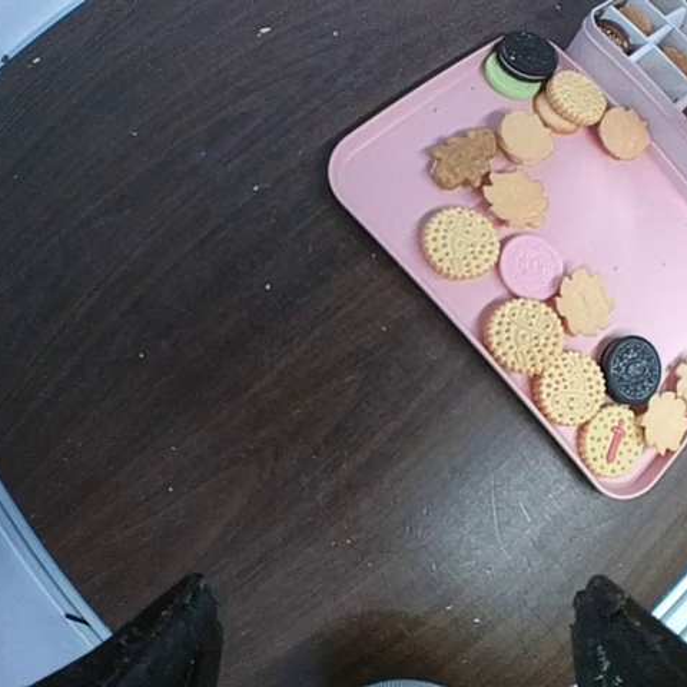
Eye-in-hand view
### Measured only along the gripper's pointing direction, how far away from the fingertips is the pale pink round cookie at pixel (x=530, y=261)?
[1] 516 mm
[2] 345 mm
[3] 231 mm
3

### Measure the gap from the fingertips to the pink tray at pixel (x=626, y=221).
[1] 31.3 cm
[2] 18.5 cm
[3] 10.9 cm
1

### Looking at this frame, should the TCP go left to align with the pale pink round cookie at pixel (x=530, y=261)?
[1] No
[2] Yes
1

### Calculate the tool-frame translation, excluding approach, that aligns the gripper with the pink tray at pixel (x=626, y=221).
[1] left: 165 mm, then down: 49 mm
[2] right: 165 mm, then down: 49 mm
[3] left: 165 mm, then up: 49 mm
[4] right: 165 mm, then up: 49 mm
4

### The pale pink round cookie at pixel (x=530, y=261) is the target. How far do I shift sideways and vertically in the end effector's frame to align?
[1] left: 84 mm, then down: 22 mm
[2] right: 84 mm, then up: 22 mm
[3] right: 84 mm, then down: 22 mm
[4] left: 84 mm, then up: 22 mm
2

